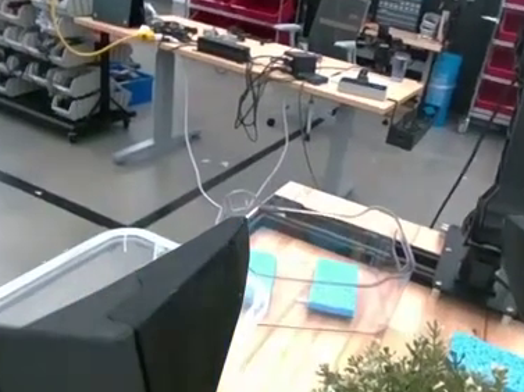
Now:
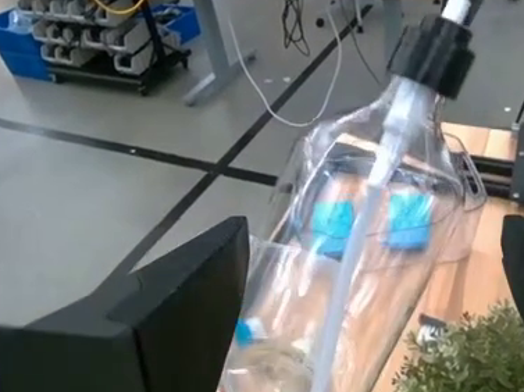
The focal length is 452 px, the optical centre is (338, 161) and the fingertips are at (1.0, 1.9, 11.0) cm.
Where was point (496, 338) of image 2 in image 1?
[420, 362]
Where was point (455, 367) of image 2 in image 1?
[373, 383]
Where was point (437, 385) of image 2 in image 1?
out of view
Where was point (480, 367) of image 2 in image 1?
[399, 386]
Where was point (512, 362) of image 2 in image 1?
[432, 383]
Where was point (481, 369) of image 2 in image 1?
[400, 387]
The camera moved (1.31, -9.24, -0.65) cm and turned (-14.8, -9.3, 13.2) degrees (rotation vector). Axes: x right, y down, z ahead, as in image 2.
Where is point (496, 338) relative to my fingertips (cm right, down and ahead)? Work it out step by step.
Same point in image 1: (420, 362)
Lens distortion: small
With the camera's turn undone = (420, 362) rotated by (14.8, 9.3, -13.2) degrees = (520, 210)
Parallax in y = 210 − 338 = -128 px
Pixels from centre = 210 − 161 = 49 px
Depth = (focal length × move down − pixels from centre × move ahead) / parallax = (452 × (-9.24) − 49 × (-0.65)) / (-128) = (-4176.48 − (-31.85)) / (-128) = -4144.63 / (-128) = 32.4 cm
Right of the camera ≈ 11.5 cm
Down from the camera ≈ 12.8 cm
From the fingertips = (right, down, depth) − fingertips = (11.5, 12.8, 32.4) − (1.0, 1.9, 11.0) = (10.5, 10.9, 21.4) cm
Would the fingertips close on that exact spot? no
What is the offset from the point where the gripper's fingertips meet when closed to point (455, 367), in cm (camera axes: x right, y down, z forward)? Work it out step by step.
Same point in image 1: (373, 383)
Lens distortion: small
With the camera's turn undone = (373, 383) rotated by (14.8, 9.3, -13.2) degrees = (477, 236)
Parallax in y = 236 − 367 = -131 px
Pixels from centre = 236 − 161 = 75 px
Depth = (focal length × move down − pixels from centre × move ahead) / parallax = (452 × (-9.24) − 75 × (-0.65)) / (-131) = (-4176.48 − (-48.75)) / (-131) = -4127.73 / (-131) = 31.5 cm
Right of the camera ≈ 8.2 cm
Down from the camera ≈ 14.5 cm
From the fingertips = (right, down, depth) − fingertips = (8.2, 14.5, 31.5) − (1.0, 1.9, 11.0) = (7.2, 12.6, 20.5) cm
Would the fingertips close on that exact spot? no
